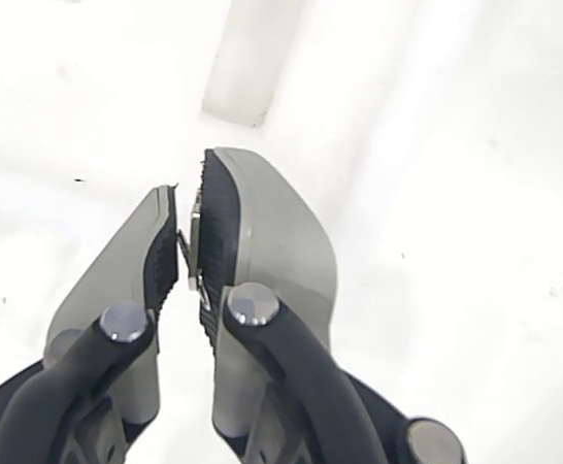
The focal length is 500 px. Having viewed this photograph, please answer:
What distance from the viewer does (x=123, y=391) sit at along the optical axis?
0.08 meters

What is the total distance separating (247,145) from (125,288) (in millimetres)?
89

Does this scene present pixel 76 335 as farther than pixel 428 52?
No

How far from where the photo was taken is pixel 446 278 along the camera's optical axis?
230 millimetres

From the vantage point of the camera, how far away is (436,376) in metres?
0.25

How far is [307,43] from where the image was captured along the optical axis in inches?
6.23

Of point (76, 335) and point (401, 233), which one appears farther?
point (401, 233)

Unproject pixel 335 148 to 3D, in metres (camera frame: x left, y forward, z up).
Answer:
(-0.018, 0.171, 0.028)

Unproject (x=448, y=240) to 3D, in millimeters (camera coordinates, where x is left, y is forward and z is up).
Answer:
(-70, 223, -3)

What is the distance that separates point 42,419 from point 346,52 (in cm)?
13.6

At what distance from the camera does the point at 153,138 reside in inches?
6.61

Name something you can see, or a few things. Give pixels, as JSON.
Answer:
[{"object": "key", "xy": [187, 256]}]

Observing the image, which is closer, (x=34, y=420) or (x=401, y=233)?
(x=34, y=420)

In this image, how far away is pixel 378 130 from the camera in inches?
6.64

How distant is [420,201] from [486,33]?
0.229 ft

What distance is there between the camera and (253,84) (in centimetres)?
16.4

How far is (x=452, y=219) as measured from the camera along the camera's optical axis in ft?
0.72
